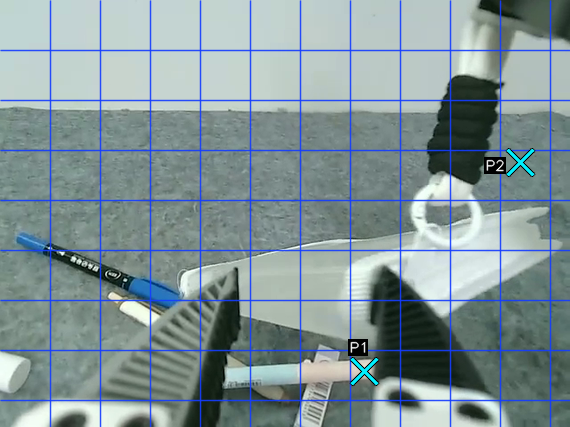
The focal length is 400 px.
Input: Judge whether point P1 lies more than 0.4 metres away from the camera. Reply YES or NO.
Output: NO.
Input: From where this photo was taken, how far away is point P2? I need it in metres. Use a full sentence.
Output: The photo places point P2 at a depth of 0.546 metres.
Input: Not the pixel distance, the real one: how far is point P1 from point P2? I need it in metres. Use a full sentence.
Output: The straight-line distance between point P1 and point P2 is 0.413 metres.
